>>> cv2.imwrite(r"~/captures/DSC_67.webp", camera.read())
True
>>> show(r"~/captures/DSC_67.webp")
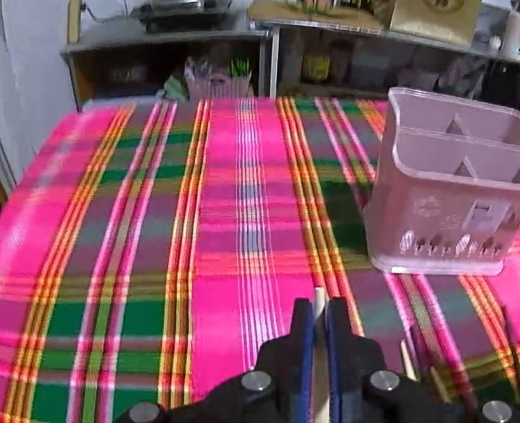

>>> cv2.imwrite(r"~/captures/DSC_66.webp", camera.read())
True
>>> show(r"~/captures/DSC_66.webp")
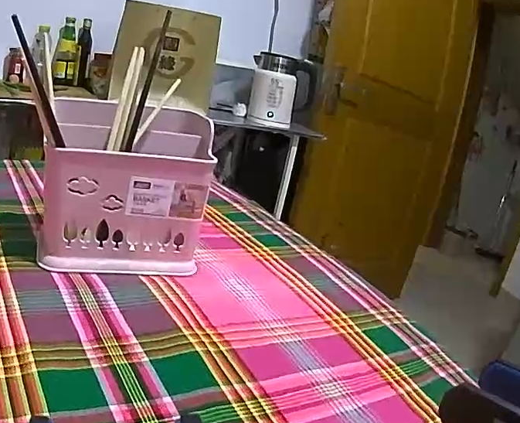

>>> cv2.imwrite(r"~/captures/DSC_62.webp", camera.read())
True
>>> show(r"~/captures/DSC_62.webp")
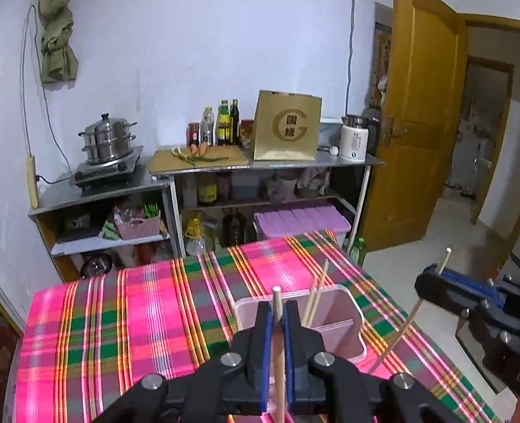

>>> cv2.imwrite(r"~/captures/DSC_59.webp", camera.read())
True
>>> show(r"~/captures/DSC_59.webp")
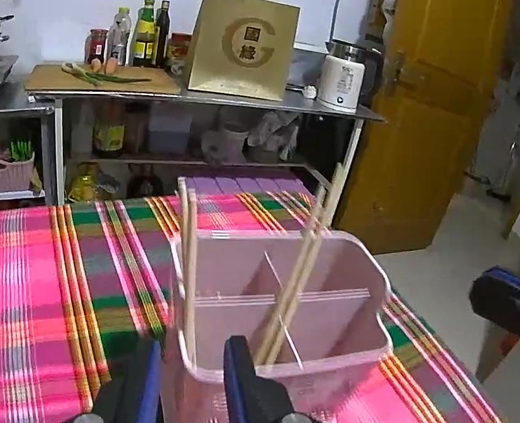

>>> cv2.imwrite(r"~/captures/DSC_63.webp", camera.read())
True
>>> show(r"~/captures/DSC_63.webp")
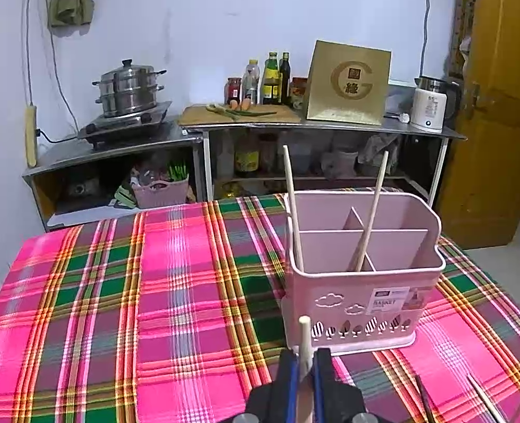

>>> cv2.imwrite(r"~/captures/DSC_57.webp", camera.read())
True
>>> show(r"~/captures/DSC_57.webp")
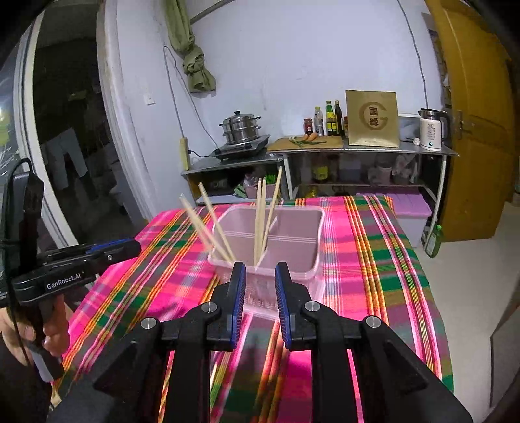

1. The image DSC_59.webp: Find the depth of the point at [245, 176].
about 1.603m
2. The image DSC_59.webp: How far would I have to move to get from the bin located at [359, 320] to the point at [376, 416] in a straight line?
about 0.117m
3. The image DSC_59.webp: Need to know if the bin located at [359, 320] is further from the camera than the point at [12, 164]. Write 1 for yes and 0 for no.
0
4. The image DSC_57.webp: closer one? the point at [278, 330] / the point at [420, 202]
the point at [278, 330]
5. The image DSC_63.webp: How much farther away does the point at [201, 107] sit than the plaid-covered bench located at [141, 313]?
about 0.975m
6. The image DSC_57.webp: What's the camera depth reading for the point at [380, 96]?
about 0.727m
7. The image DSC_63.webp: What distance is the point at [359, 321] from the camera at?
about 0.284m
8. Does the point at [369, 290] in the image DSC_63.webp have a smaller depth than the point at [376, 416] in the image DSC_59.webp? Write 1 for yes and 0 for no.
1
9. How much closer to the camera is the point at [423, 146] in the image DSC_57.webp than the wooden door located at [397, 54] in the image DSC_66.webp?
0.992m
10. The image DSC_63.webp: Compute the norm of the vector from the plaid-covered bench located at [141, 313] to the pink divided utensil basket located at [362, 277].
about 0.262m
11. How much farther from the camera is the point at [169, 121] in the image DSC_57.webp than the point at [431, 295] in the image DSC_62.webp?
1.040m
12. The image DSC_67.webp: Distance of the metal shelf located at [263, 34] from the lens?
about 1.025m
